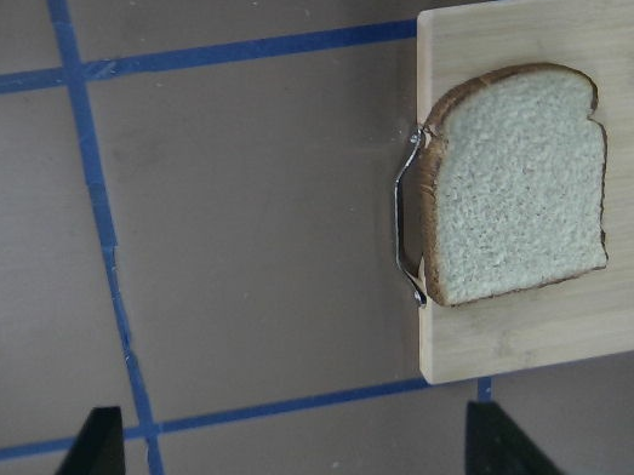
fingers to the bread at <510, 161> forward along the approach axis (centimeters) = 16.1
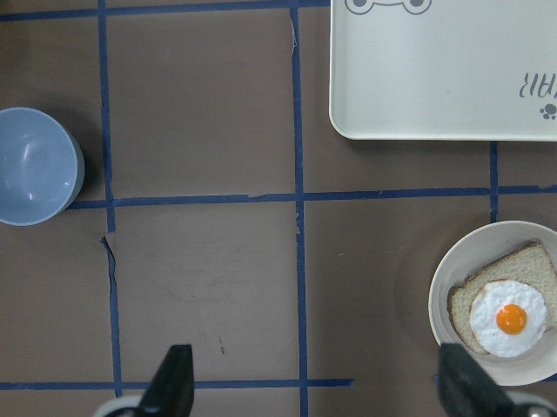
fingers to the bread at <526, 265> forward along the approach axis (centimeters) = 31.7
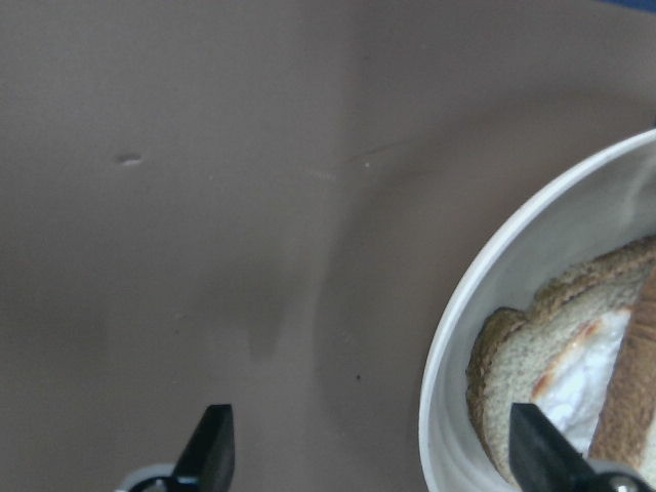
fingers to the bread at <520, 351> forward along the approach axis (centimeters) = 1.7
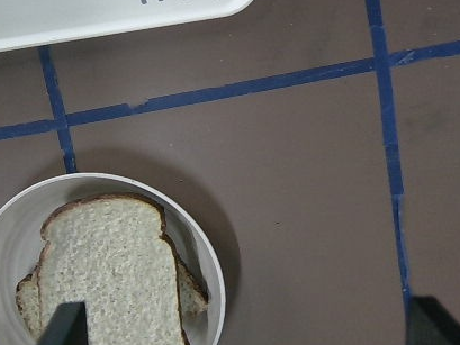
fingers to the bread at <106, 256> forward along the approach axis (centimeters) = 21.7
